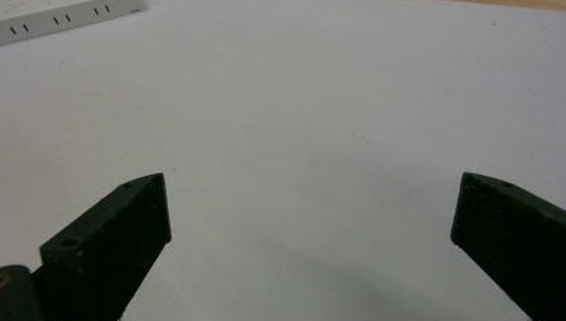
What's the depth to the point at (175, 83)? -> 25.2 centimetres
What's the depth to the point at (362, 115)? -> 20.5 centimetres
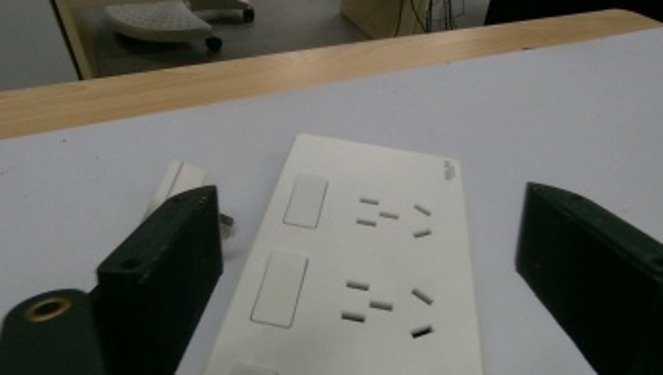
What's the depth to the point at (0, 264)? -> 17.1 centimetres
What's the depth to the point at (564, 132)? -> 28.4 centimetres
